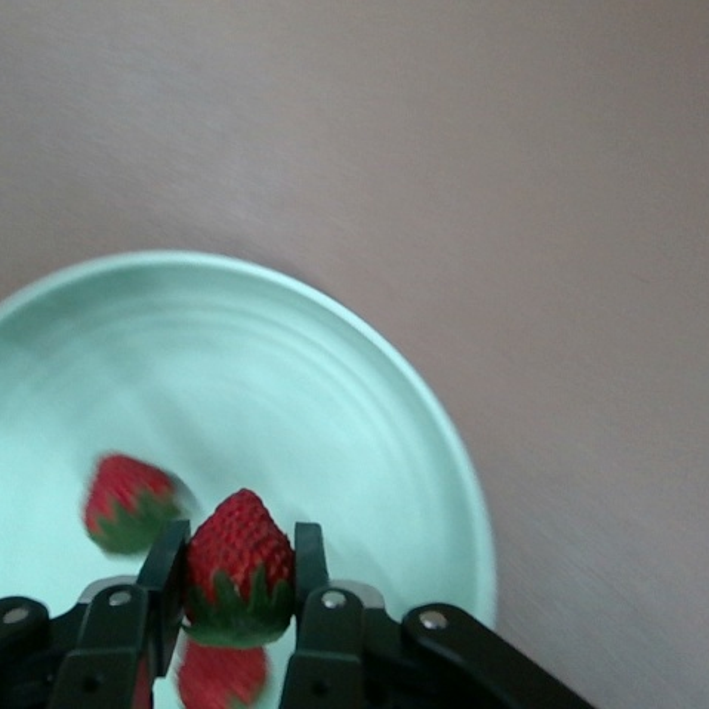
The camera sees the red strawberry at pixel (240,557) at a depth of 131 millimeters.
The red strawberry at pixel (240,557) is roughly 25 millimeters across.
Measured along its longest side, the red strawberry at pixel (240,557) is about 37 millimeters.
